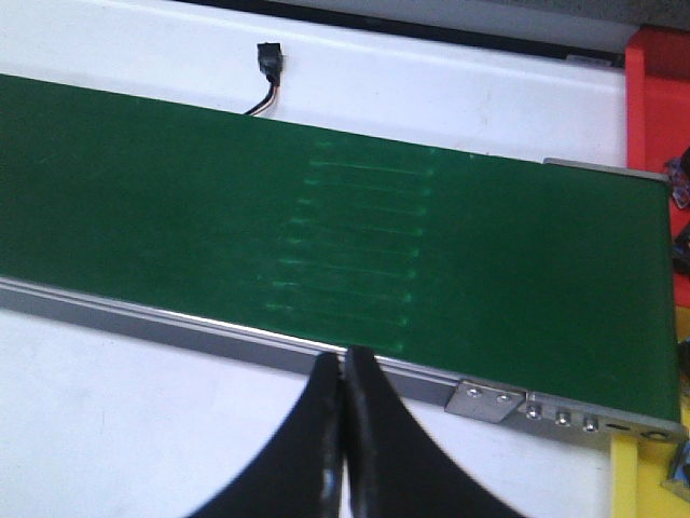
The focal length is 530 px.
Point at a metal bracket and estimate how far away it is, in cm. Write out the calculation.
Pixel: (487, 404)
Edges: (453, 395), (515, 409)
Size in the image = √((515 − 453)² + (409 − 395)²) = 64 px
Physical size ≈ 3.4 cm
Distance from the camera = focal length × physical size ÷ size in the image = 530 × 3.4 ÷ 64 = 28.2 cm
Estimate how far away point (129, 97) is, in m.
0.373
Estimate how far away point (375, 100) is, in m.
0.459
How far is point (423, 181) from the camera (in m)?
0.334
